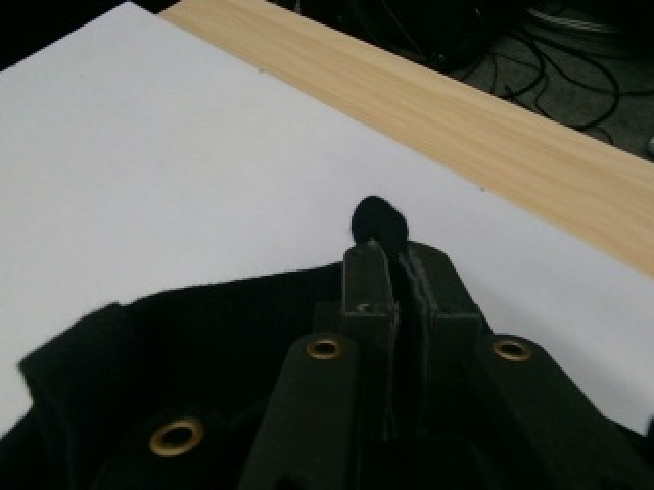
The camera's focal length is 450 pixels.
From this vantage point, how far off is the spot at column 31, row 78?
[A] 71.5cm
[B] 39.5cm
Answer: [B]
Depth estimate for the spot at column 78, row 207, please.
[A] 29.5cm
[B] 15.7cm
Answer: [A]
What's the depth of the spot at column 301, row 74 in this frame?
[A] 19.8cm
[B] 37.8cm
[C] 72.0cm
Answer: [B]
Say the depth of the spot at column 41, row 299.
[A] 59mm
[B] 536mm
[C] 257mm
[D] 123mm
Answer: [C]
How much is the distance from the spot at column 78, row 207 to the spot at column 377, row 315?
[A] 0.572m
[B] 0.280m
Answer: [B]
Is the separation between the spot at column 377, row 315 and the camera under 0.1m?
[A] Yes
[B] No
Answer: [A]
